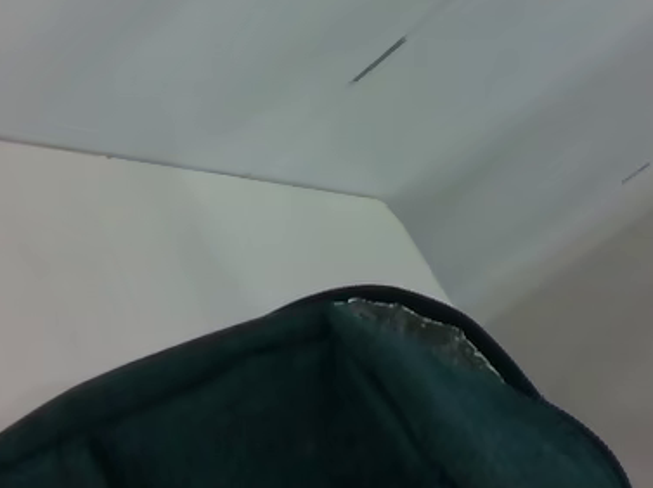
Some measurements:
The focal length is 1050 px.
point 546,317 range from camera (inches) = 65.0
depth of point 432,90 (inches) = 29.1
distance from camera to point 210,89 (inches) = 22.6
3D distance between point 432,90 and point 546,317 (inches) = 38.4
